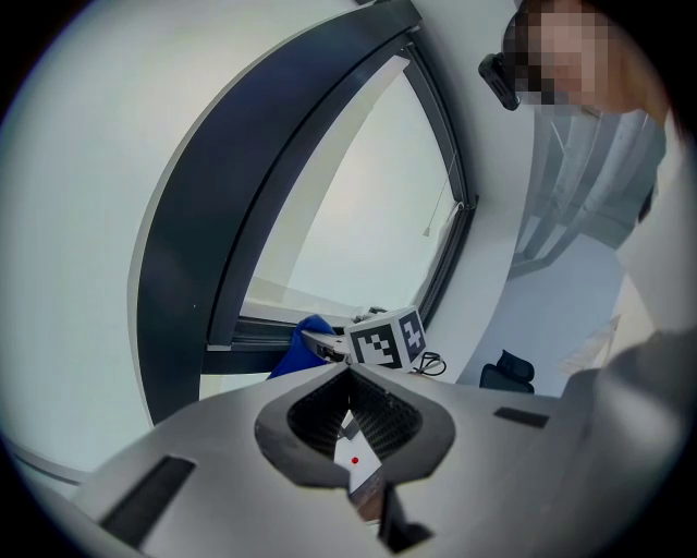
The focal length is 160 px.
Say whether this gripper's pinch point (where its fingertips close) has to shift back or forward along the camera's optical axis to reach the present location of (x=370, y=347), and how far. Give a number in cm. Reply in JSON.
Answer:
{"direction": "forward", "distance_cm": 6.5}

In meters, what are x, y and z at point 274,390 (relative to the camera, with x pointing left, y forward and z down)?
(0.036, 0.070, 0.055)

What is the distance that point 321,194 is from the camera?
0.29 metres

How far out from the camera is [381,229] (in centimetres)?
43.6

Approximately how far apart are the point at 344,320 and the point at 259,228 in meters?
0.34

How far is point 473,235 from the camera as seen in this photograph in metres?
0.74

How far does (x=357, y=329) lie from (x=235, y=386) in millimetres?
345

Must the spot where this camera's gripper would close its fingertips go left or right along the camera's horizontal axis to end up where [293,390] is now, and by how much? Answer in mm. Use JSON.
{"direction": "left", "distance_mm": 34}

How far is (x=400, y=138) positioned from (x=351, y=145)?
18.8cm

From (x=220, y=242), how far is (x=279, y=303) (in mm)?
202

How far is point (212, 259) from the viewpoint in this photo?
12.9 centimetres

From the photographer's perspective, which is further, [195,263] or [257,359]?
[257,359]

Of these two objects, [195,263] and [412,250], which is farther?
[412,250]

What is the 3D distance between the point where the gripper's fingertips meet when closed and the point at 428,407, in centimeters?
6.1

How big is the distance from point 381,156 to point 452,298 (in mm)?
713

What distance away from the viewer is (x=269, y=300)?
0.970 ft

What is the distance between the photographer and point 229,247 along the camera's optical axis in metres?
0.14

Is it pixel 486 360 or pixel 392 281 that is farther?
pixel 486 360

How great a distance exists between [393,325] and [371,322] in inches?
0.93

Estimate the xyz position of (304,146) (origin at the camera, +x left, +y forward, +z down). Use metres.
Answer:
(0.051, 0.162, -0.161)

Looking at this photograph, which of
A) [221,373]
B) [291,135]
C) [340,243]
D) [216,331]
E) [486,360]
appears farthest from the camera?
[486,360]

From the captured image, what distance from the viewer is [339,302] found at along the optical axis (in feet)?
1.42

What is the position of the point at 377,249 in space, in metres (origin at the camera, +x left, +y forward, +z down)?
(-0.086, 0.455, -0.090)

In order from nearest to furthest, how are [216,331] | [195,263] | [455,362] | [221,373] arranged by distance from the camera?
[195,263], [216,331], [221,373], [455,362]

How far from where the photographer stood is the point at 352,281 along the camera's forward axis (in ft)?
1.43

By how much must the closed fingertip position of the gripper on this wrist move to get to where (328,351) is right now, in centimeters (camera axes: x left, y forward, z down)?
(3.4, 11.4, 4.7)

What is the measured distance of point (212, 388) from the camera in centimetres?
25.9
